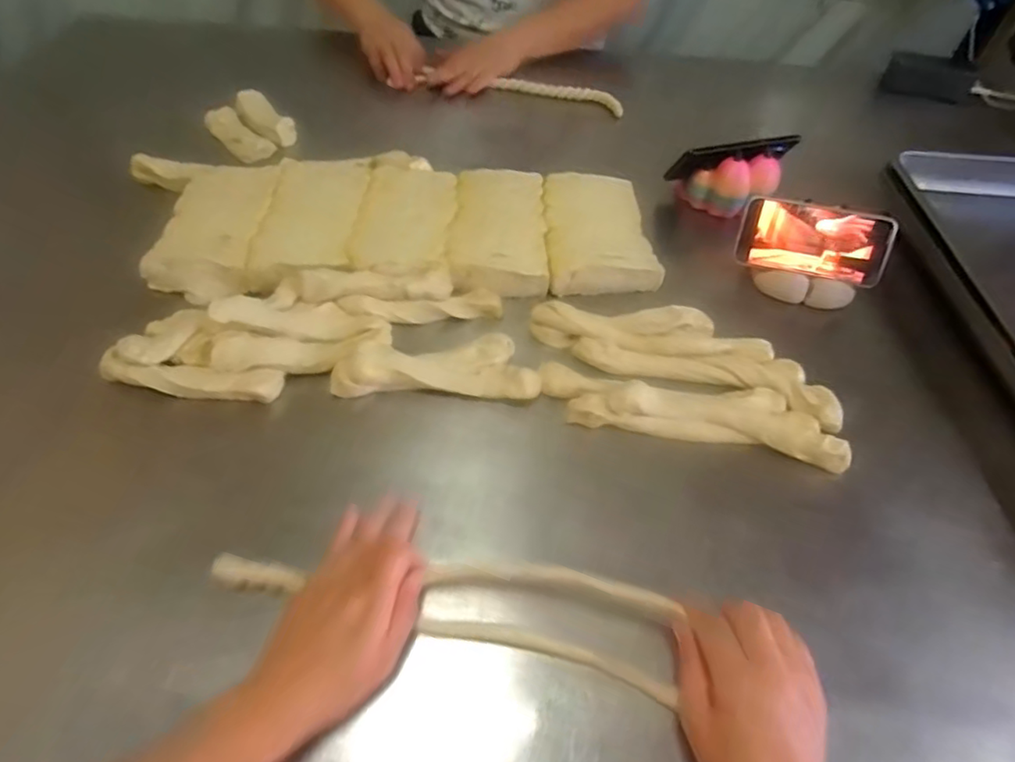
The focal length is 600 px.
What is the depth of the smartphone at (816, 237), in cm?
64.3
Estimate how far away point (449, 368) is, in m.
0.536
